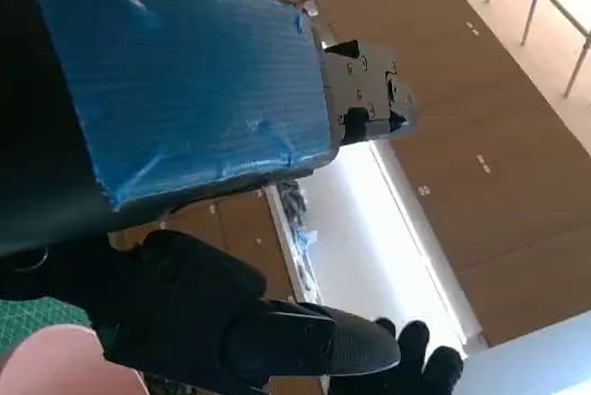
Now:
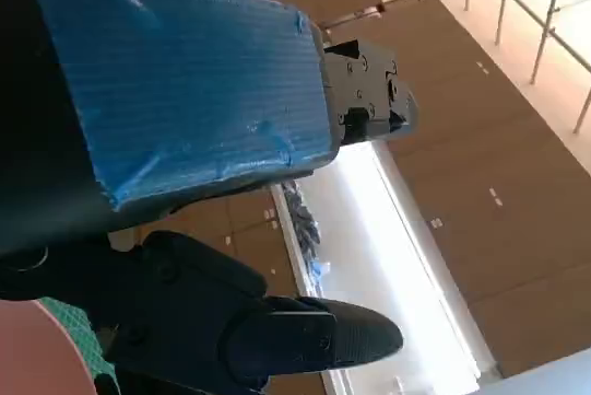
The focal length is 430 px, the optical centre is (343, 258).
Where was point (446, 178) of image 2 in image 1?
[434, 144]
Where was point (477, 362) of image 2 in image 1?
[464, 328]
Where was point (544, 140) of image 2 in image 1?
[534, 105]
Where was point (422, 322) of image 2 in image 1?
[409, 290]
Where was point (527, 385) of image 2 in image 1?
[513, 353]
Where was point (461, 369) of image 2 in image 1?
[448, 332]
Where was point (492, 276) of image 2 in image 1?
[479, 244]
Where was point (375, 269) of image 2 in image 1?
[362, 237]
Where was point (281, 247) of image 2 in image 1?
[266, 216]
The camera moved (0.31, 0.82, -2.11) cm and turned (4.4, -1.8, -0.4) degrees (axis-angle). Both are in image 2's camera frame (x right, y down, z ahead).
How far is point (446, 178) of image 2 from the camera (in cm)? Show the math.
In image 1: (434, 144)
Lens distortion: small
Corrected for the turn = (434, 144) rotated by (-4.4, 1.8, 0.4) degrees = (447, 179)
Shift in x = 447 - 446 = 1 px, too small to triangulate
Estimated depth ~ 232.3 cm
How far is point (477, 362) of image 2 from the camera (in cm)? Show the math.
In image 1: (464, 328)
Lens distortion: small
Corrected for the turn = (464, 328) rotated by (-4.4, 1.8, 0.4) degrees = (480, 364)
Shift in x = 480 - 477 = 3 px, too small to triangulate
Estimated depth ~ 183.0 cm
